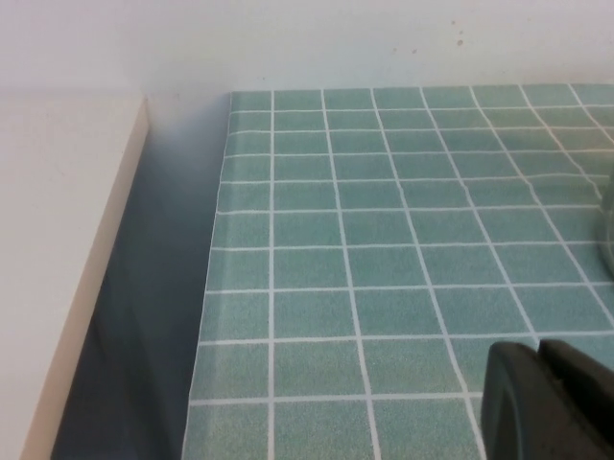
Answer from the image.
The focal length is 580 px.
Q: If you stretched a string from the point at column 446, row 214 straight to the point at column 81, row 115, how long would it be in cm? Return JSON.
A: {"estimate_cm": 36.6}
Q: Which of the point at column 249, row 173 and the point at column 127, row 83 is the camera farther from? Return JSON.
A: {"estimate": "point at column 127, row 83"}
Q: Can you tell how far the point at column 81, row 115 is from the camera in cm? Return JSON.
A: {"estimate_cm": 57.0}
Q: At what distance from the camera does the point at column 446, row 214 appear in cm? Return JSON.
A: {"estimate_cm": 43.8}
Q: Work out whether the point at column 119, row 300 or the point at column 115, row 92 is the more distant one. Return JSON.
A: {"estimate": "point at column 119, row 300"}
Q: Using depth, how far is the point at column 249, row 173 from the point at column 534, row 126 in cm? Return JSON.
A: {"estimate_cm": 27.7}
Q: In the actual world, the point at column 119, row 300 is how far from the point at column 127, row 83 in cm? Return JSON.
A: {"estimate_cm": 29.8}
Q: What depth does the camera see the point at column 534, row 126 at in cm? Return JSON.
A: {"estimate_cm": 55.0}
